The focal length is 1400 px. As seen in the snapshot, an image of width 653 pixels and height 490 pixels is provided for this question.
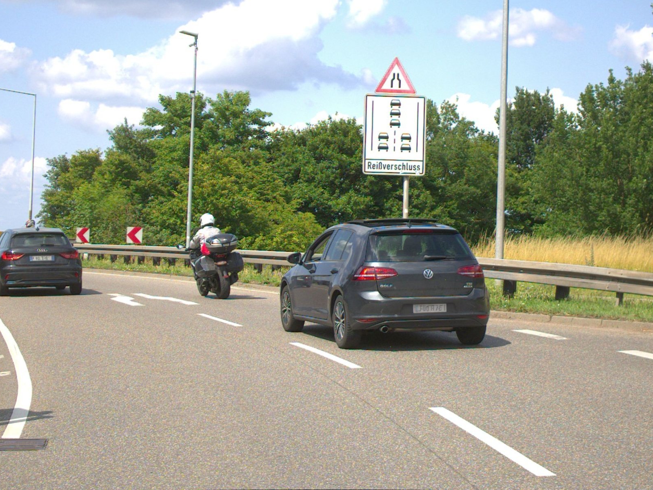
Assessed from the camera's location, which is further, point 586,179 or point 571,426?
point 586,179

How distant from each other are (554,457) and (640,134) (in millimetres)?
63311

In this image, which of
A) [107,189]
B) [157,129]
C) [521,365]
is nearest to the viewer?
[521,365]

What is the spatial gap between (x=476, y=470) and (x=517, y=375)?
202 inches

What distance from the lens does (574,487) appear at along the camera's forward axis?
804cm

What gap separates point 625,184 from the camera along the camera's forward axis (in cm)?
6935

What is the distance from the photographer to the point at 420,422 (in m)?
10.6

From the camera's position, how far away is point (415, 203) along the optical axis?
232 ft

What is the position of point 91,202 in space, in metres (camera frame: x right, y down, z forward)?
(-10.13, -1.80, 60.21)

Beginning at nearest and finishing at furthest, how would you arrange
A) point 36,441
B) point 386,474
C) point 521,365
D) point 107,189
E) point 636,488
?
point 636,488
point 386,474
point 36,441
point 521,365
point 107,189

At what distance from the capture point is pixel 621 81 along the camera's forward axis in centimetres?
7247

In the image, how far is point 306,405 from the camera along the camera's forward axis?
459 inches

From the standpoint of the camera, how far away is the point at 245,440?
9676 millimetres

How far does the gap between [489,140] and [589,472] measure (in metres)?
70.2

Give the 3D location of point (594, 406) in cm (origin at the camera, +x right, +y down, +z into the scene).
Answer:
(219, 132, 1148)

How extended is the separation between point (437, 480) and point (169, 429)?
2.71 metres

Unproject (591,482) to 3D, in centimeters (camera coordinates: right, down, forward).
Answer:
(156, 138, 823)

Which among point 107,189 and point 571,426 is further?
point 107,189

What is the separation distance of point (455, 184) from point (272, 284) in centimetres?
4535

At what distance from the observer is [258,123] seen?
7338 cm

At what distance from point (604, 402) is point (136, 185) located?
167 ft

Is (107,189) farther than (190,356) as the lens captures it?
Yes

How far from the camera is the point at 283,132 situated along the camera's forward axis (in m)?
74.7
